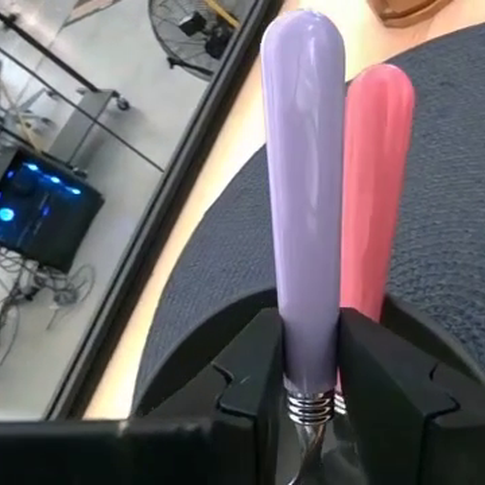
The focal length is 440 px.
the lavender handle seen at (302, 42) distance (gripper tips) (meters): 0.065
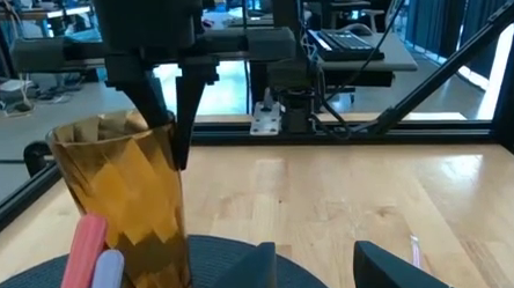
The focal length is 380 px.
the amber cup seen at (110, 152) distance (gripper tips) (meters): 0.182
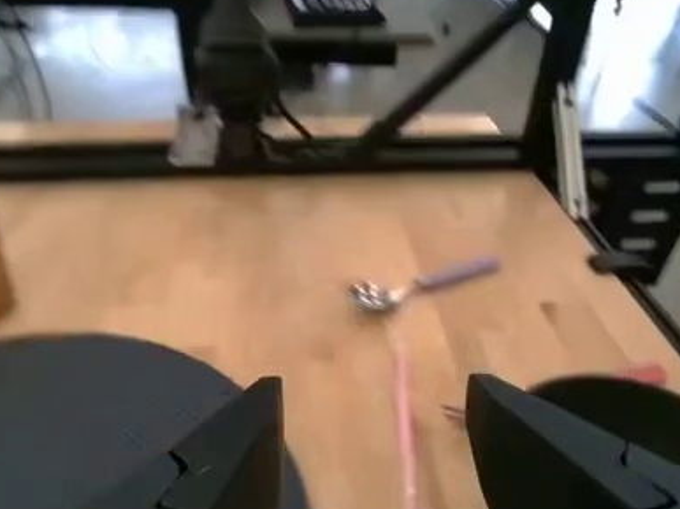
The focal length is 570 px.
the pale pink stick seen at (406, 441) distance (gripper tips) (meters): 0.295
